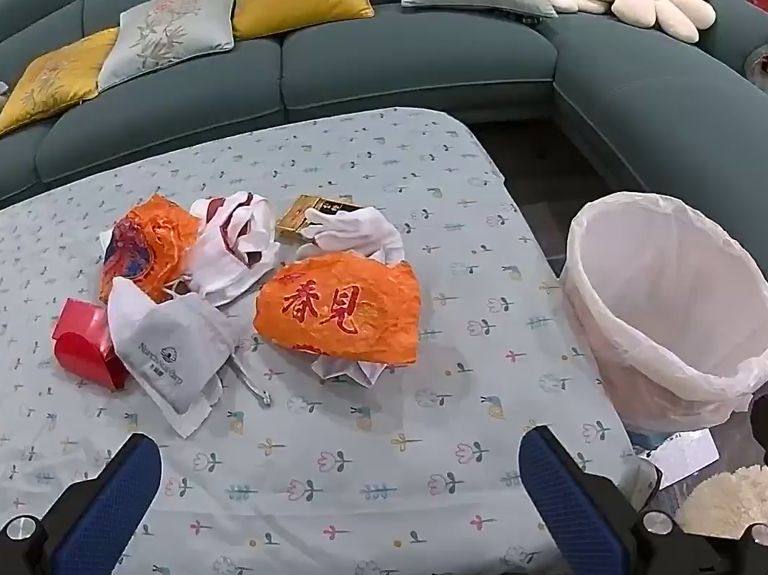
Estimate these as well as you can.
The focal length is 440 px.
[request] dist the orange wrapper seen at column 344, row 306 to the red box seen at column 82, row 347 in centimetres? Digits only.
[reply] 24
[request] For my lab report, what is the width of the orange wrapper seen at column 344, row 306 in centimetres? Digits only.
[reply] 8
